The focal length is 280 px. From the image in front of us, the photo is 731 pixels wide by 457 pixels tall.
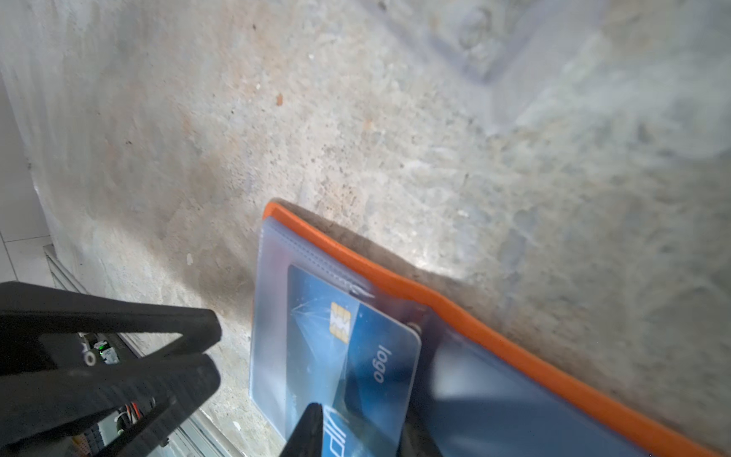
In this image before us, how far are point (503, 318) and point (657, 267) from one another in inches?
1.25

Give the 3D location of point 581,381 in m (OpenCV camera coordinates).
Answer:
(0.053, 0.035, 0.068)

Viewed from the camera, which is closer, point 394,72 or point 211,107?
point 394,72

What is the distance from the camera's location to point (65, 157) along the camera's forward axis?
272mm

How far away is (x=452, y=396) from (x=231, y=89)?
0.13 m

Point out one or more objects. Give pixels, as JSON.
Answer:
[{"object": "clear acrylic rack", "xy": [482, 38]}]

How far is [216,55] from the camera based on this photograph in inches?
4.75

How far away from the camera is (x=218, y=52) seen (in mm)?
119

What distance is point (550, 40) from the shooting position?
0.06m

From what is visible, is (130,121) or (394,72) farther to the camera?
(130,121)

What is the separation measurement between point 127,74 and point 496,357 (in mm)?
227

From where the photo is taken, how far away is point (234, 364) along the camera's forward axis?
166 mm

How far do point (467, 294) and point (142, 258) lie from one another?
243 millimetres

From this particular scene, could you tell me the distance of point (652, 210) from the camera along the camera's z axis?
0.190ft

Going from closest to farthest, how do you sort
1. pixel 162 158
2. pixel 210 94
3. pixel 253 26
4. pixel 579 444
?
1. pixel 579 444
2. pixel 253 26
3. pixel 210 94
4. pixel 162 158

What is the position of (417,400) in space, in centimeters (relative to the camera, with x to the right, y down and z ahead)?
(1.6, 4.9, 8.2)

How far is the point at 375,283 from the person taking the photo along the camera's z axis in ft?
0.29

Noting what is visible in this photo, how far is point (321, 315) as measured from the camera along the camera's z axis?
0.10 metres
